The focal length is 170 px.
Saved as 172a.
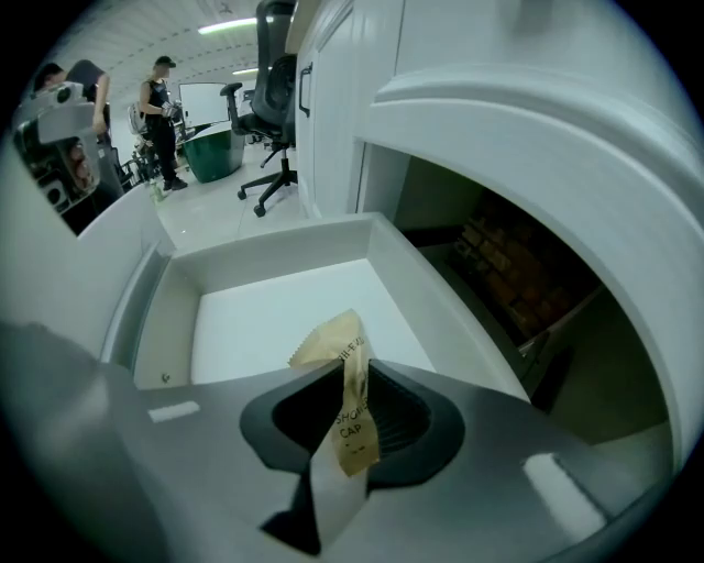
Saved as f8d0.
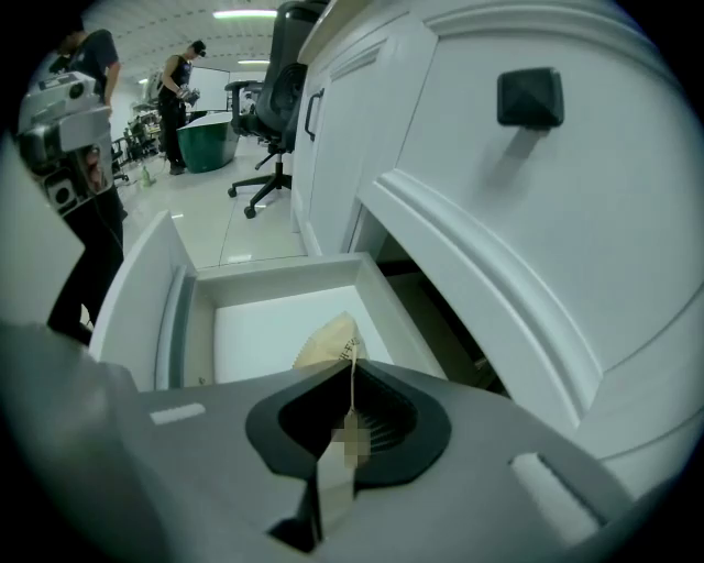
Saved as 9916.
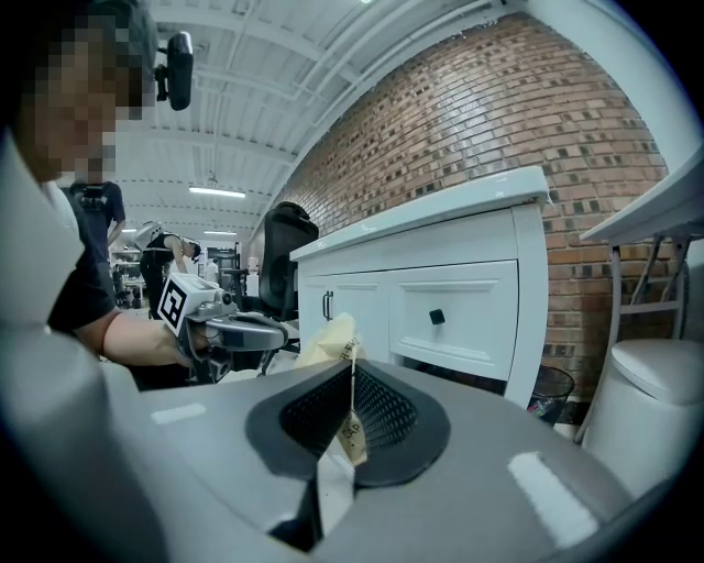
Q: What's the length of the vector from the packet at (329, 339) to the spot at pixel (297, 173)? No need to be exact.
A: roughly 285 cm
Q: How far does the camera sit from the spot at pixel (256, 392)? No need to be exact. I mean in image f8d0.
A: Depth: 5 cm.
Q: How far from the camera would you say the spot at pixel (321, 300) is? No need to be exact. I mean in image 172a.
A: Maybe 16 cm.
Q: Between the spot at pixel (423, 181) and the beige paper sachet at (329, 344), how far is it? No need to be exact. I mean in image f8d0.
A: Looks like 13 cm.
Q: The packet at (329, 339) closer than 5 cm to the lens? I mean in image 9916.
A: No
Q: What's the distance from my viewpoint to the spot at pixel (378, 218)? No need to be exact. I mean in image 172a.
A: I'd say 18 cm.
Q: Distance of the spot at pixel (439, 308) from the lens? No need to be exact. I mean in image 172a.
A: 12 cm, roughly.
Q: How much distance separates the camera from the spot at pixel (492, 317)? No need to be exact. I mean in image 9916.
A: Close to 24 cm.
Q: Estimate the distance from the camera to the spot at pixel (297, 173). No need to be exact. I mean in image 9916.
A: Roughly 225 cm from the viewpoint.
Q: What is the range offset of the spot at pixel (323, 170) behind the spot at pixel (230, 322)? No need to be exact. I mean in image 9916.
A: My estimate is 140 cm.
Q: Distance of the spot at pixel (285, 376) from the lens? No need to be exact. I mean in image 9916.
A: That's 7 cm.
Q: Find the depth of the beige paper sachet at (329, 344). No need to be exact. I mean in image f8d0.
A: That's 12 cm.
